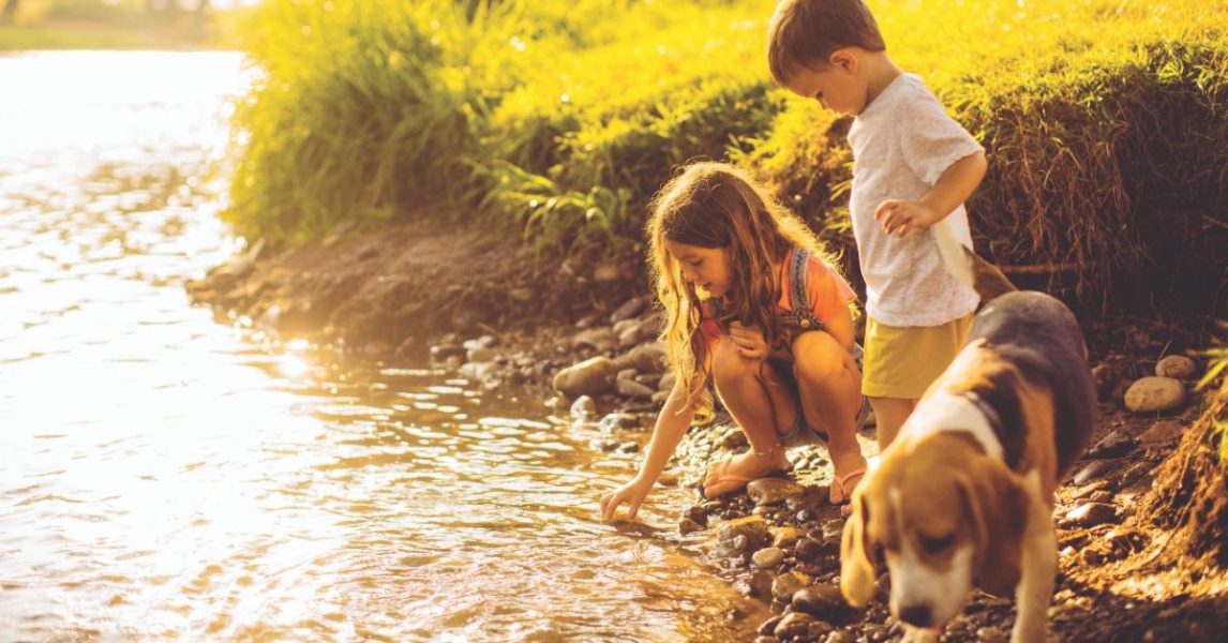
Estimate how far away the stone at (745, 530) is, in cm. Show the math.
Endpoints: (717, 536), (771, 535)
Physical size: about 17.6 cm
Size in the image = sqrt((771 - 717)^2 + (536 - 535)^2) = 54 px
Focal length: about 1240 px
Distance = focal length * physical size / size in the image = 1240 * 17.6 / 54 = 404.1 cm
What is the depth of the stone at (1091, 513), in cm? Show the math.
Endpoints: (1060, 521), (1116, 511)
Physical size: about 16.3 cm
Size in the image = sqrt((1116 - 1060)^2 + (521 - 511)^2) = 57 px
Distance = focal length * physical size / size in the image = 1240 * 16.3 / 57 = 354.6 cm
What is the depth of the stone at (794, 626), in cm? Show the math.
Endpoints: (774, 627), (810, 627)
Physical size: about 10.0 cm
Size in the image = 810 - 774 = 36 px
Distance = focal length * physical size / size in the image = 1240 * 10.0 / 36 = 344.4 cm
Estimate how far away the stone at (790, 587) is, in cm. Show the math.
Endpoints: (771, 583), (809, 582)
Physical size: about 11.1 cm
Size in the image = sqrt((809 - 771)^2 + (583 - 582)^2) = 38 px
Distance = focal length * physical size / size in the image = 1240 * 11.1 / 38 = 362.2 cm
